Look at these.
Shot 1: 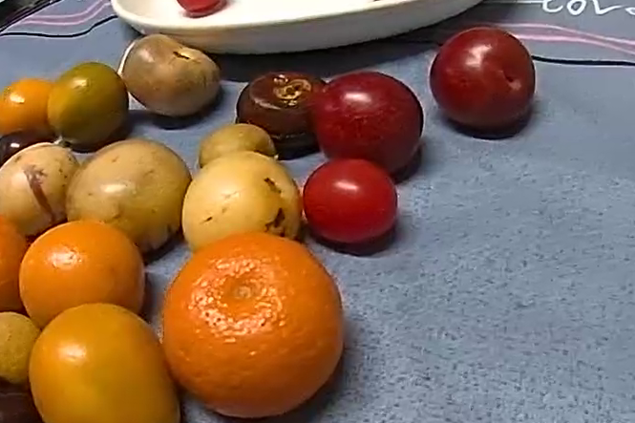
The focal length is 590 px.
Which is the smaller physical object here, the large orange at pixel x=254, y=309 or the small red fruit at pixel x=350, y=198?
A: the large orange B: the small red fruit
B
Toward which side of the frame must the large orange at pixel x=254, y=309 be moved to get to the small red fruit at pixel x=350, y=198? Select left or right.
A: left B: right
B
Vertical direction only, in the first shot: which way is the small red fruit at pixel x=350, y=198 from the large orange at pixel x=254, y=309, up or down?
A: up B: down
A
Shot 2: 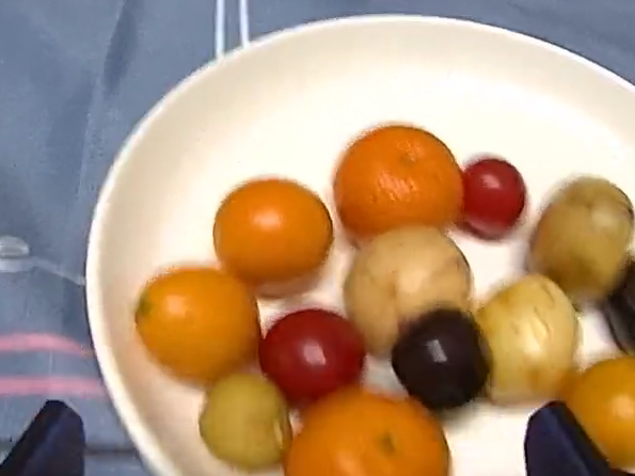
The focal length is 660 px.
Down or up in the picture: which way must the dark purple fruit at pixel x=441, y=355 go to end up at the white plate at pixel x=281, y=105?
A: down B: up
B
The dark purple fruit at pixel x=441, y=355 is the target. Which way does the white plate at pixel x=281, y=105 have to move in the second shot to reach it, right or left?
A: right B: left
A
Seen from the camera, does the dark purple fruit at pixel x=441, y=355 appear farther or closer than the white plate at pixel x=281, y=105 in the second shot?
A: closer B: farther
A
